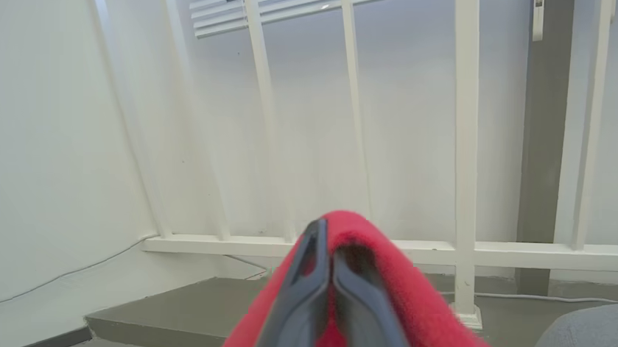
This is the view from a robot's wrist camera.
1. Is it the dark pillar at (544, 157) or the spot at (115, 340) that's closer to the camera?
The dark pillar at (544, 157)
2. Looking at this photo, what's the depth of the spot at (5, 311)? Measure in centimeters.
Approx. 91.6 centimeters
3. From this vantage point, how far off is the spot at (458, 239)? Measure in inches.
Approx. 28.4 inches
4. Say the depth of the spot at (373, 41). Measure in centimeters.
Approx. 91.8 centimeters
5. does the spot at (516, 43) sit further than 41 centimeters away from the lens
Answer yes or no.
Yes
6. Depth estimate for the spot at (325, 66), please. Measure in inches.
Approx. 38.5 inches
